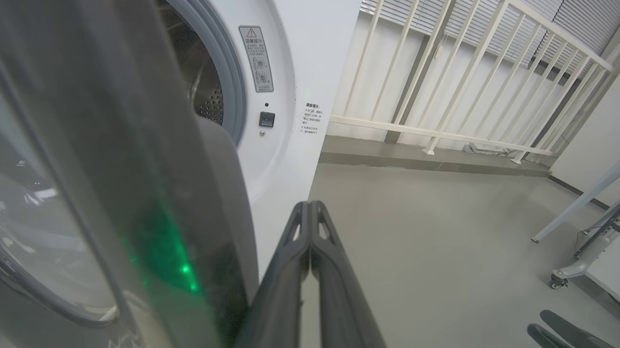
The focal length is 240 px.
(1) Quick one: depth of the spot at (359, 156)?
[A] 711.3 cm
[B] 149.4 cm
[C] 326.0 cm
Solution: B
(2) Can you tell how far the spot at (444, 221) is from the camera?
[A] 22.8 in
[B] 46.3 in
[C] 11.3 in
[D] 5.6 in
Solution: B
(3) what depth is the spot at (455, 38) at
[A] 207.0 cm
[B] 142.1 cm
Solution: B
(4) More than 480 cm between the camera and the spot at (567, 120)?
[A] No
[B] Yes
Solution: A
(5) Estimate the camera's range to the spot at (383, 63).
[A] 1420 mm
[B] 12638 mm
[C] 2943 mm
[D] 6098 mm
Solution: A
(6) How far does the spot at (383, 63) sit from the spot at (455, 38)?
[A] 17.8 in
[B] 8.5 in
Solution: A
